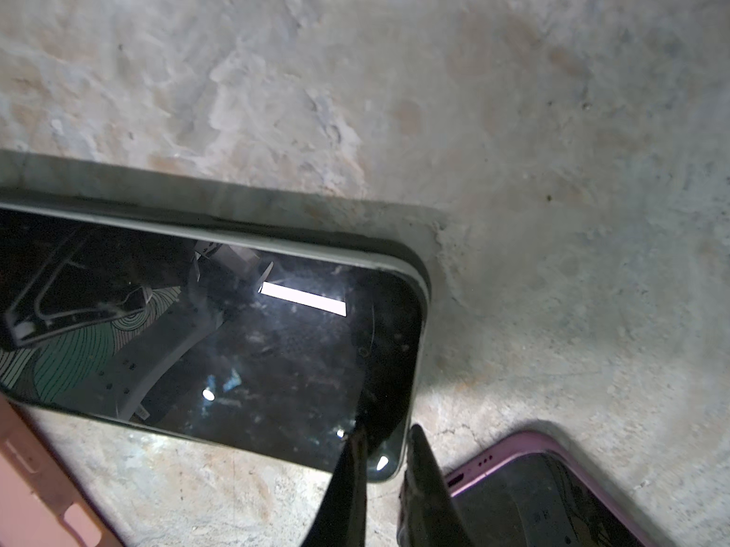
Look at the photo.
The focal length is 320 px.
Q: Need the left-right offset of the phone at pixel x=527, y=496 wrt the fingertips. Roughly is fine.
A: 49 millimetres to the right.
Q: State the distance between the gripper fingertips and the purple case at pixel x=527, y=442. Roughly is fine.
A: 49 millimetres.
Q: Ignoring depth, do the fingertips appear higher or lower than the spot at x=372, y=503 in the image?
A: Higher.
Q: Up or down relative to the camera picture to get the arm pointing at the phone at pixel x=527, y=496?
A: Down.
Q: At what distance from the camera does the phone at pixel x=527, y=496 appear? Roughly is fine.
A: 107 millimetres.
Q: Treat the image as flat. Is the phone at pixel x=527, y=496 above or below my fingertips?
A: Below.
